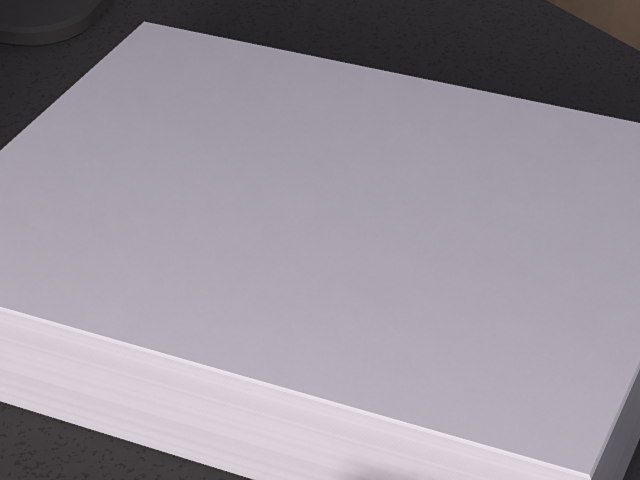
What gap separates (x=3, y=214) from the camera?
1.755 ft

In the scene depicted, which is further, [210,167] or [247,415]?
[210,167]

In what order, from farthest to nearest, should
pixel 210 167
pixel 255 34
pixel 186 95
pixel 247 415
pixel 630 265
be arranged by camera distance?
pixel 255 34 → pixel 186 95 → pixel 210 167 → pixel 630 265 → pixel 247 415

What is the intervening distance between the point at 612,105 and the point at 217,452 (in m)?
0.261

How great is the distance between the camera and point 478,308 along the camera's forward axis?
48.9 centimetres

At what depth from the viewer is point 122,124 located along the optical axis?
1.902ft

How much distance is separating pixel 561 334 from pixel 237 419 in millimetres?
100

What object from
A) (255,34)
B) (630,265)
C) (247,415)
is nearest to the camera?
(247,415)

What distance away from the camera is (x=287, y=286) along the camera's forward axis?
1.639ft

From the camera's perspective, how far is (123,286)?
0.501 m

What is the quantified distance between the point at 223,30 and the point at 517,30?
13.2 centimetres

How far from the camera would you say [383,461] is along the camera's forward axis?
459 mm

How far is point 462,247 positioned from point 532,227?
0.026 metres

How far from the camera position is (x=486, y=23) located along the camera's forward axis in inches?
28.41

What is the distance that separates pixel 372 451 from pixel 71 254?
0.124 meters

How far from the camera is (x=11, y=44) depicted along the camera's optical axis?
28.07 inches

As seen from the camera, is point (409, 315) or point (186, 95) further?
point (186, 95)

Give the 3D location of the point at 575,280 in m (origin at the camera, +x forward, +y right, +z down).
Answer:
(0.499, 0.080, 0.013)

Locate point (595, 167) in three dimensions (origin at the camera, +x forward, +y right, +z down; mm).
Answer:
(550, 95, -25)

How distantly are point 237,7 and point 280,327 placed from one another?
290 millimetres

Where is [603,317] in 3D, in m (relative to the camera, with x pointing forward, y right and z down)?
(0.484, 0.086, 0.023)

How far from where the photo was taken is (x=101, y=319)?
0.488 metres
